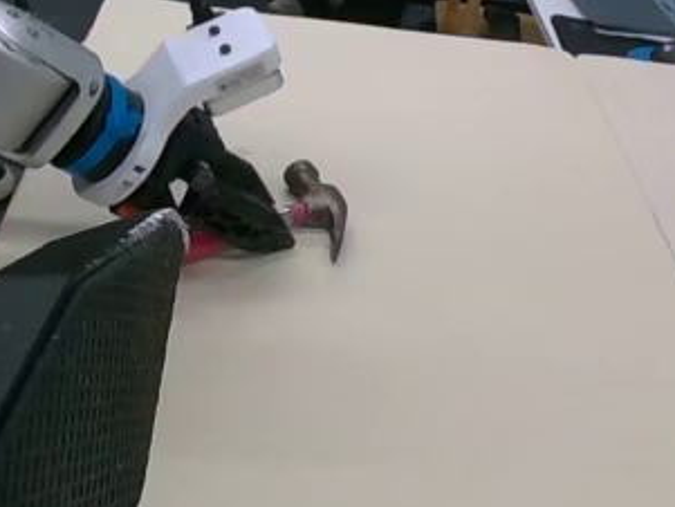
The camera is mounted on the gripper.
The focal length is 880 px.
> How far is the surface at (207,386) to the surface at (135,312)? Measure in cm. Just the number.
32.5
> Say the depth of the surface at (207,386). Measure in cm. Just the number.
40.8
> I want to know how far the surface at (88,393) is from the camera. Measure in cm. Just the number.
7.7
